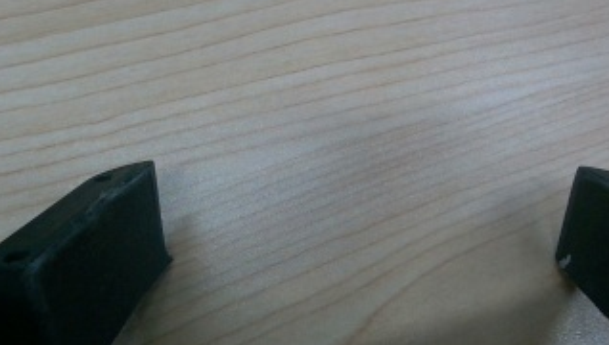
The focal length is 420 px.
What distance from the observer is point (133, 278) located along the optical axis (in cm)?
7.6

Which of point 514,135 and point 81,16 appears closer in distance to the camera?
point 514,135

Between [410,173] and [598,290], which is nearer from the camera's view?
[598,290]

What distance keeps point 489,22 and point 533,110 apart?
33 millimetres

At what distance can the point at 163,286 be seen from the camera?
3.75 inches

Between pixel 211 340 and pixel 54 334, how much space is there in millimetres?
37

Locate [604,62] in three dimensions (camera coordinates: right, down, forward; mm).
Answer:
(88, -32, 117)

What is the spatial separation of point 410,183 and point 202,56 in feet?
0.228

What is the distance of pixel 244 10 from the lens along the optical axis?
0.422ft

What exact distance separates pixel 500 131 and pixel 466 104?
0.46 inches

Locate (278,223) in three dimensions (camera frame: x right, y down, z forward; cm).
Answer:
(-0.6, 1.2, 10.0)

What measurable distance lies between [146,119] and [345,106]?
54 millimetres

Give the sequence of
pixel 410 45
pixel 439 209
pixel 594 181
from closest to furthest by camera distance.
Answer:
pixel 594 181 → pixel 439 209 → pixel 410 45

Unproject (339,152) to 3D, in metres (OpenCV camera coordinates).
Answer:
(0.009, -0.005, 0.108)

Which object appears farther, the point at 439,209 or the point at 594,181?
the point at 439,209

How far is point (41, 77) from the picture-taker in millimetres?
120

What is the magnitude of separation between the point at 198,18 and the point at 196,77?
0.88 inches

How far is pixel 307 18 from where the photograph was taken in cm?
12.7

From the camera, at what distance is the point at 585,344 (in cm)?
8.7

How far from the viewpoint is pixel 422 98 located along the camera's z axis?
0.373 feet

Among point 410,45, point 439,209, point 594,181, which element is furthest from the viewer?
point 410,45

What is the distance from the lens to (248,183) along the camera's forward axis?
105 mm

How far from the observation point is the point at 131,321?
93mm
